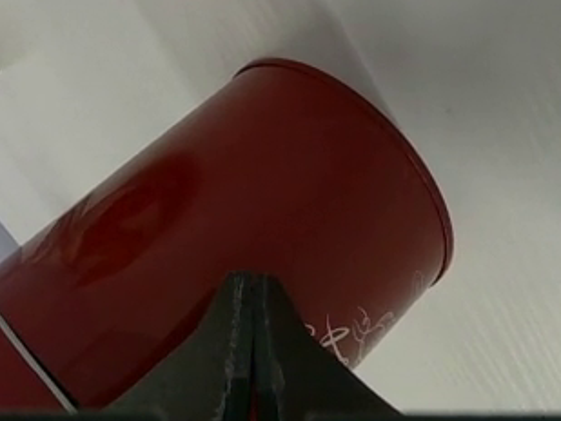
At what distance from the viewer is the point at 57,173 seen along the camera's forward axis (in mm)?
465

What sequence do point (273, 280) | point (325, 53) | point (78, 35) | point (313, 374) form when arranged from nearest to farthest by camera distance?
point (313, 374) < point (273, 280) < point (325, 53) < point (78, 35)

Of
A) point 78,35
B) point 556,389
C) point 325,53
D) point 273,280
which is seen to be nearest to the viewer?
point 273,280

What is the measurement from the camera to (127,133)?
0.317m

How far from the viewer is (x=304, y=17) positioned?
175mm

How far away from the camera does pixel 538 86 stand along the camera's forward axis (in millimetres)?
138

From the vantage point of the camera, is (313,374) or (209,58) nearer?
(313,374)

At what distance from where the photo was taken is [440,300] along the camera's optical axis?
21.9 centimetres

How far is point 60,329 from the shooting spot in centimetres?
14.9

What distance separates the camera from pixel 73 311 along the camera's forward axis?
151 millimetres

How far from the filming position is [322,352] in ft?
0.321

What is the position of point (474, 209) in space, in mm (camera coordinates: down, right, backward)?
(0, 48, -177)

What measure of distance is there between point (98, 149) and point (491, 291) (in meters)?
0.233

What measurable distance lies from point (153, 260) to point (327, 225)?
1.62 inches

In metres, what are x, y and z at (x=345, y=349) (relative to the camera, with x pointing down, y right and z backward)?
(0.034, 0.016, -0.175)

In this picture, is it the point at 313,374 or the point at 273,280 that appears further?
the point at 273,280

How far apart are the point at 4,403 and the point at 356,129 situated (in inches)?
3.95

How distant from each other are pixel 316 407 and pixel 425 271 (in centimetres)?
11.5

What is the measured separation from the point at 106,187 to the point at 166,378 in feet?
0.330

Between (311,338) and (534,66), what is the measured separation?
71 mm

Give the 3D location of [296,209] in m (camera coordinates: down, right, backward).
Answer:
(0.000, 0.004, -0.166)

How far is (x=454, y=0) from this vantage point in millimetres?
138

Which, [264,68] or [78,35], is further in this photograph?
[78,35]
